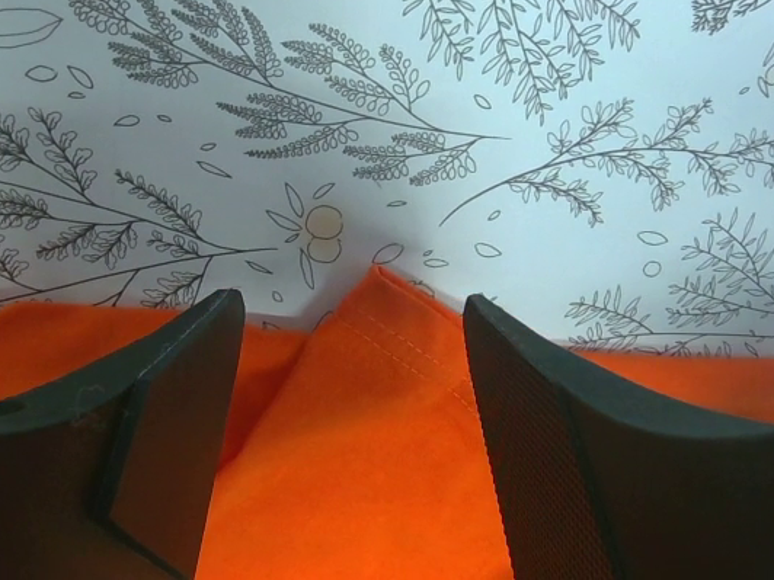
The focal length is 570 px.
Please report the distance between the fingertips and the orange cloth @ (354, 470). Reply in plain English.
The gap from the gripper tips to the orange cloth @ (354, 470) is around 6.3 centimeters.
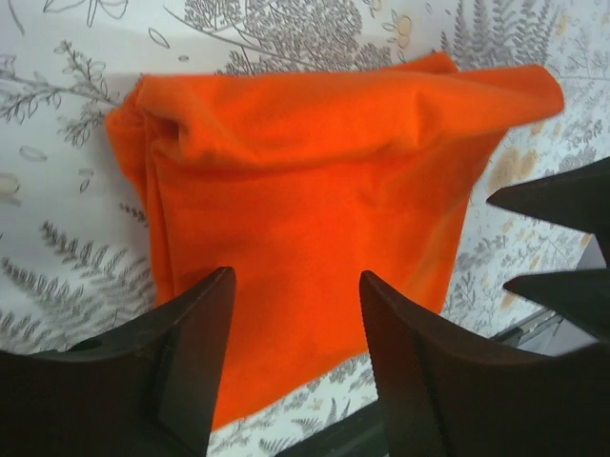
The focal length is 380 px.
Please report the distance between the fingertips and the cloth @ (289, 178). Reply in plain English.
The gap from the gripper tips to the cloth @ (289, 178) is around 4.2 centimeters.
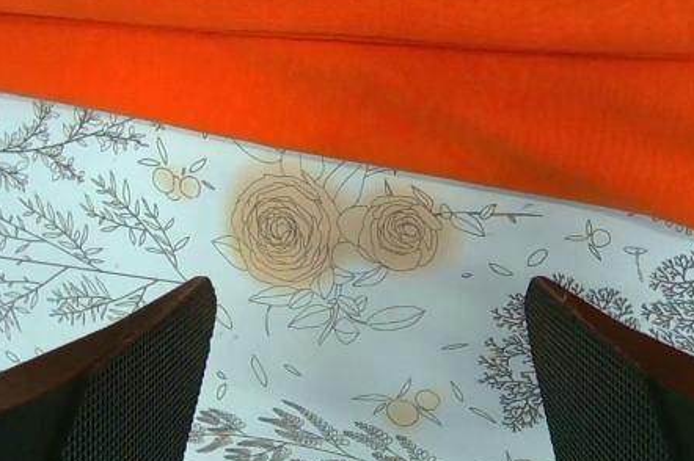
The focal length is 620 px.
Please report the distance between the fingertips and the orange cloth @ (613, 18). Reply in plain English.
The gap from the gripper tips to the orange cloth @ (613, 18) is around 9.9 centimeters.
